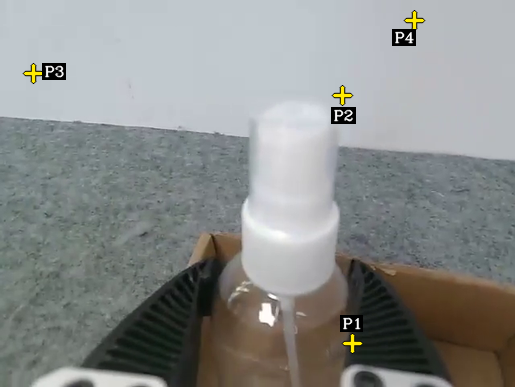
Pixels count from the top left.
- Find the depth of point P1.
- 3.3in
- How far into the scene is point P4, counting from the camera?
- 13.0in
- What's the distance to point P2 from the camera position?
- 16.0in
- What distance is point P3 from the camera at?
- 17.0in
